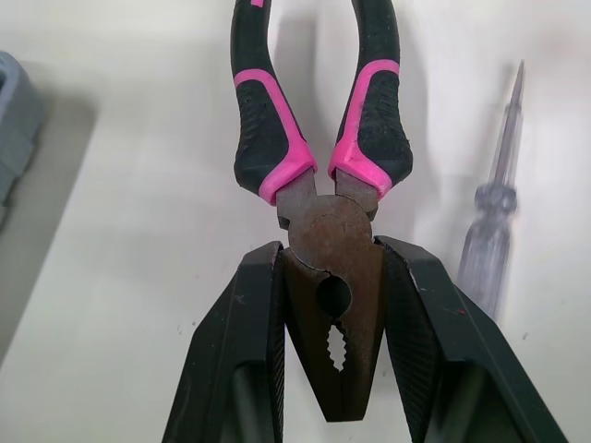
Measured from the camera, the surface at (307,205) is 9 cm away.
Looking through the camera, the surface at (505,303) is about 11 cm away.
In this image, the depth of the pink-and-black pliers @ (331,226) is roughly 9 cm.
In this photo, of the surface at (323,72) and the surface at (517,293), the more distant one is the surface at (323,72).
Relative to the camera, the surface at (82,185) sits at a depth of 13 cm.
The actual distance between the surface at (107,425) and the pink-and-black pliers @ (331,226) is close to 8 cm.
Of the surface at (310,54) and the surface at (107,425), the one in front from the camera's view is the surface at (107,425).
